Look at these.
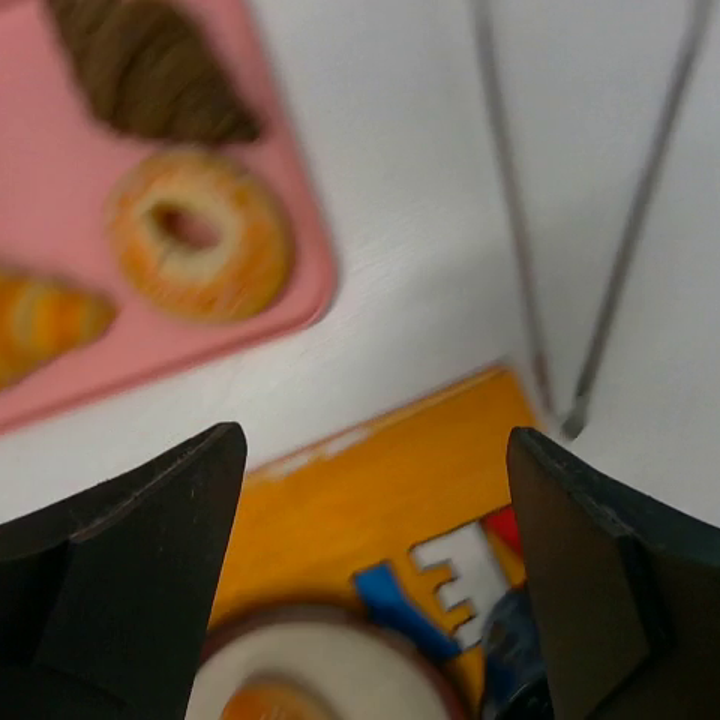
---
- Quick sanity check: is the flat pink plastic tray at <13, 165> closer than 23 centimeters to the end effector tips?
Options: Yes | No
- No
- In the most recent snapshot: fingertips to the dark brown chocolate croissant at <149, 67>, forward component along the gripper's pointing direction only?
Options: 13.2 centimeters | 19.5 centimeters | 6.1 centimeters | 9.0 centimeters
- 19.5 centimeters
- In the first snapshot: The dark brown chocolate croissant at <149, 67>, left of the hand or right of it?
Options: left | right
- left
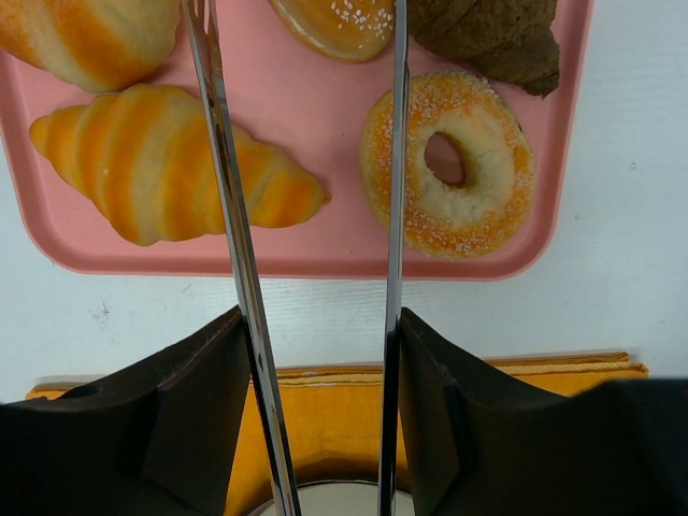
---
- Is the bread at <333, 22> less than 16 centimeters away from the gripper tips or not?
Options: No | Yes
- Yes
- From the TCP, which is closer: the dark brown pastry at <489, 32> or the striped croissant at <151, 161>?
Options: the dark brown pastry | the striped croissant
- the striped croissant
